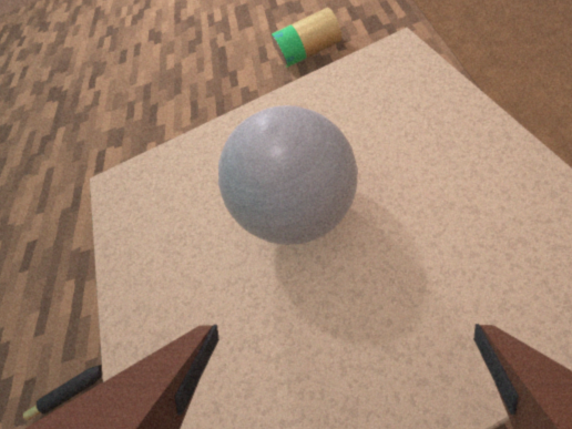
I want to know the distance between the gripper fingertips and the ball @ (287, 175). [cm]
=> 7.4cm
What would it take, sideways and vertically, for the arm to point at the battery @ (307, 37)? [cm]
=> left: 3.6cm; up: 10.4cm
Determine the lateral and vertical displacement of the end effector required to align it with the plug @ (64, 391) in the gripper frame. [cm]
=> left: 17.1cm; down: 11.6cm
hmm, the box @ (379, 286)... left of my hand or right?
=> right
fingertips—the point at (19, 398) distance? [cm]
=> 27.2cm
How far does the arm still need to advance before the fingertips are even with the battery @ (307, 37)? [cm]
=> 31.0cm
